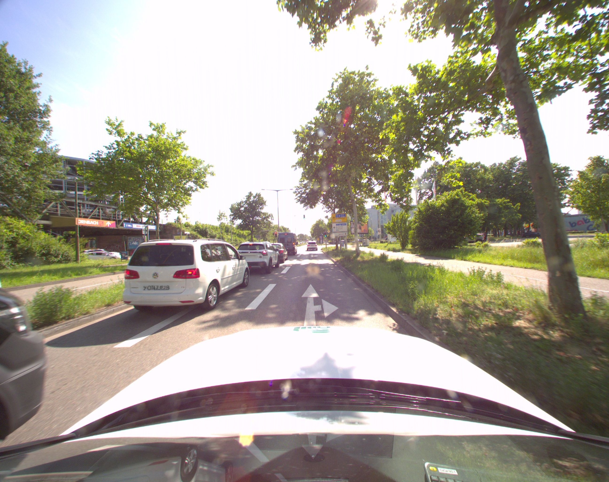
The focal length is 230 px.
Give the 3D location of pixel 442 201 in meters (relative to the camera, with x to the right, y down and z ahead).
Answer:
(11.82, -3.34, 20.22)

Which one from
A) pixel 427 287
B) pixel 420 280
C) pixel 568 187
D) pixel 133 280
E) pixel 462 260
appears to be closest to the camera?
pixel 133 280

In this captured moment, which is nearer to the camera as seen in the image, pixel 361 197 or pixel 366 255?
pixel 366 255

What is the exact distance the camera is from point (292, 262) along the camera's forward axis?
1709cm

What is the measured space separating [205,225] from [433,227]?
2080 inches

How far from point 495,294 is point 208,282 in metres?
5.92

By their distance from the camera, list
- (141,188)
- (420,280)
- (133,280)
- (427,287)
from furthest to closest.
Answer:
(141,188) > (420,280) > (427,287) > (133,280)

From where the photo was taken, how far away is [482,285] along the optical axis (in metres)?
5.77

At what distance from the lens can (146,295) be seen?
14.9 feet

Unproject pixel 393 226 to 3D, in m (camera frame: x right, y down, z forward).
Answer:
(10.72, -1.67, 28.90)

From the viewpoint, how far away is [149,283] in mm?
4603

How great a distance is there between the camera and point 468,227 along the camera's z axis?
17.8m

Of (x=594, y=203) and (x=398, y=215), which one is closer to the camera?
(x=594, y=203)

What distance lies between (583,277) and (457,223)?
11247 mm

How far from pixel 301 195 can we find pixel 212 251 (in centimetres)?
2689

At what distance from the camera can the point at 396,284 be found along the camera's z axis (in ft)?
19.5

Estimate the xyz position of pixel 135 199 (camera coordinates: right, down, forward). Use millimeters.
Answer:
(-15288, -3492, 20141)

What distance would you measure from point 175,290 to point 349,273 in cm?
705

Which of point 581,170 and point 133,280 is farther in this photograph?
point 581,170

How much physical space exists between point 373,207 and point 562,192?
1288cm

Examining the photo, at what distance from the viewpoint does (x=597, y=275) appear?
7.74 meters

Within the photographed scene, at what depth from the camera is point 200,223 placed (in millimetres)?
63896

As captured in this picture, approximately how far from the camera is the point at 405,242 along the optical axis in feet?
94.9
